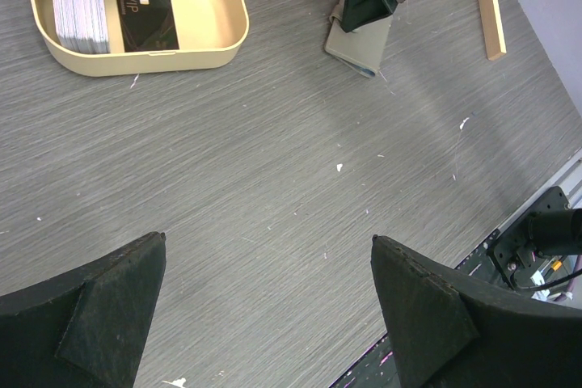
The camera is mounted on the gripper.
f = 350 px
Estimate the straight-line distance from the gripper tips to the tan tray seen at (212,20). 31.2 cm
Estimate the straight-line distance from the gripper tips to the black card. 29.3 cm
